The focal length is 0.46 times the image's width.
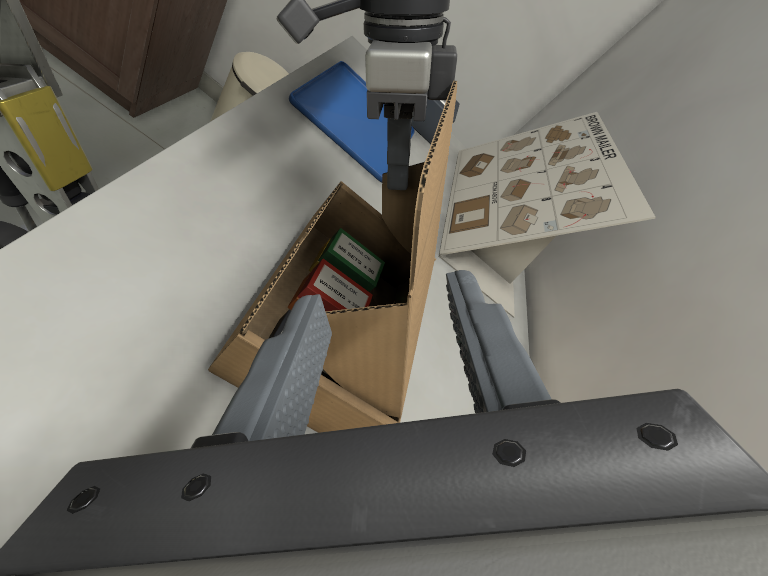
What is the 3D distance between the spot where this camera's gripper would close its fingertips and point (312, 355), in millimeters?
39

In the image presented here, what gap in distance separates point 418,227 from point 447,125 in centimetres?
12.6

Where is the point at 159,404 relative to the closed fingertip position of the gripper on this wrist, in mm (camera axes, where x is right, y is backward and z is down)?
(-168, -124, 80)

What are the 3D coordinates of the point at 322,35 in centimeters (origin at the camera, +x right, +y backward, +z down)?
(-22.7, -136.8, -93.3)

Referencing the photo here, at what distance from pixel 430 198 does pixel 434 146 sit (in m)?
0.032

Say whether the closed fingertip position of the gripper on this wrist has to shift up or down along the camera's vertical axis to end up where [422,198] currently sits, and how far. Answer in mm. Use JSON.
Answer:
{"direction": "up", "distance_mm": 50}

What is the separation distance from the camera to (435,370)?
48.1 cm

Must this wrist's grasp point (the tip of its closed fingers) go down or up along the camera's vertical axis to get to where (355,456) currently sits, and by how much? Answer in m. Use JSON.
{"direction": "down", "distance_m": 0.021}

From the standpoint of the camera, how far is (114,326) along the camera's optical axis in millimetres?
283

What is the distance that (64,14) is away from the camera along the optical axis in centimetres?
112.5

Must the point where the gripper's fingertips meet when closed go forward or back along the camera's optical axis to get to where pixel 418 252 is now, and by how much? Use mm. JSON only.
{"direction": "forward", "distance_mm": 52}

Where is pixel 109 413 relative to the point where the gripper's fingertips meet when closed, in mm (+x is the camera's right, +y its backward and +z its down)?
(-191, -103, 80)

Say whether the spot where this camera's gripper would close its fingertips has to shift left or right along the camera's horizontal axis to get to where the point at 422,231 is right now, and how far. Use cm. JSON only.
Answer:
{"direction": "right", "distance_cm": 2.1}

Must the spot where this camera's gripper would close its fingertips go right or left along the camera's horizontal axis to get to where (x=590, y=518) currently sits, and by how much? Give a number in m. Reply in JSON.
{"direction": "right", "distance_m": 0.024}

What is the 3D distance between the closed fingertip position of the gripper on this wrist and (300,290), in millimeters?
242

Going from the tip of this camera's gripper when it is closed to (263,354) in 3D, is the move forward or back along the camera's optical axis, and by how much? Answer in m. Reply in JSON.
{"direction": "back", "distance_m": 0.036}

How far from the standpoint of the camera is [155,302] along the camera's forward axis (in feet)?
1.016

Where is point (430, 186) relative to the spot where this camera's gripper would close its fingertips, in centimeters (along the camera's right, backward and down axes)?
(2.6, -5.8, -6.5)

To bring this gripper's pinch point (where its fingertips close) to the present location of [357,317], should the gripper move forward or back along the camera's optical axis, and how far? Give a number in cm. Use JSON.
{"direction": "forward", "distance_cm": 7.9}

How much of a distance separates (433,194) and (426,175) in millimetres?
66
